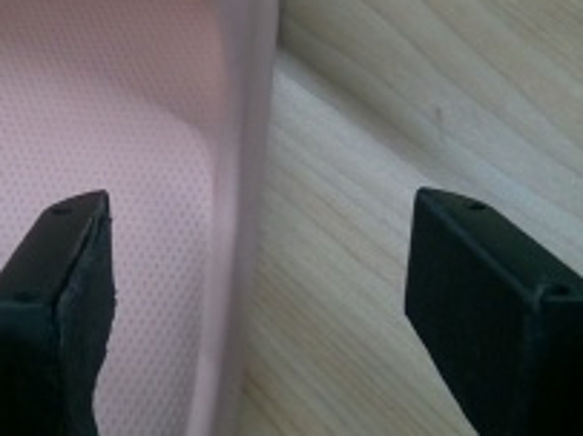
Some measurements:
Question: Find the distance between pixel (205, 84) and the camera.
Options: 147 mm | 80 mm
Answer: 147 mm

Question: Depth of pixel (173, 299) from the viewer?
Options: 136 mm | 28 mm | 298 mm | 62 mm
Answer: 136 mm

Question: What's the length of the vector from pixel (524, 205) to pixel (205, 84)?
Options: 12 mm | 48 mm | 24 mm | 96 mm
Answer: 96 mm

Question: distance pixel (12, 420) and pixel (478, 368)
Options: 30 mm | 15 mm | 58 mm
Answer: 58 mm

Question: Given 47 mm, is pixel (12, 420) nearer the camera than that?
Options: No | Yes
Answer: No

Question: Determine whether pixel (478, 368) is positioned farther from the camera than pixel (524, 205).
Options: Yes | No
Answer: No

